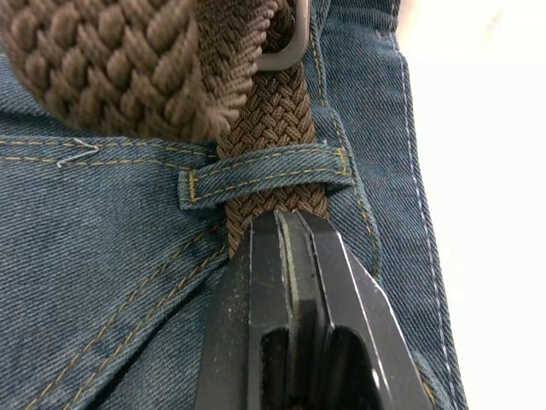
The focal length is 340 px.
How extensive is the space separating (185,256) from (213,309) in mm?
38

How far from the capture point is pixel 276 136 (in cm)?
9.8

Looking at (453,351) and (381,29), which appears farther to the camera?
(381,29)

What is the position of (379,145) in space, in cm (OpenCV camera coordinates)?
(3.6, -2.0, 11.2)

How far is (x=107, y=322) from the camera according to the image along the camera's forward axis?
0.083m

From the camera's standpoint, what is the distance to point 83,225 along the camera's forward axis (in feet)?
0.302

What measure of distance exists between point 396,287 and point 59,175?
0.101 meters

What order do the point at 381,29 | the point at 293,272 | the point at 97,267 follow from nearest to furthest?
the point at 293,272
the point at 97,267
the point at 381,29

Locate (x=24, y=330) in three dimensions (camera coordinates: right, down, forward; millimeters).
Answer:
(-57, 29, 77)

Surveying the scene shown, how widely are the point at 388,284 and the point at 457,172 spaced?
50 millimetres

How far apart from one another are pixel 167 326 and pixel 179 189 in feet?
0.129

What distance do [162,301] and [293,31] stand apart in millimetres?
83

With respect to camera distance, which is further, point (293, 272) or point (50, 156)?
point (50, 156)

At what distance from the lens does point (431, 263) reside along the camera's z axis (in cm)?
9.4

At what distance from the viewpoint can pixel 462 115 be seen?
0.122 meters

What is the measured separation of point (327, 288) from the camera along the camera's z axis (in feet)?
0.200

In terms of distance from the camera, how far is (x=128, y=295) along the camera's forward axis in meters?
0.087

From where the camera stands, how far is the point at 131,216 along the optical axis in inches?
3.84

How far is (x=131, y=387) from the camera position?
80 millimetres

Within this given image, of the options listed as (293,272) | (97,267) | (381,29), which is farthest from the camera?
(381,29)

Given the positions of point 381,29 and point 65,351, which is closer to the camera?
point 65,351

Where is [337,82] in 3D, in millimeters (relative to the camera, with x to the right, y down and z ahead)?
(24, -44, 120)
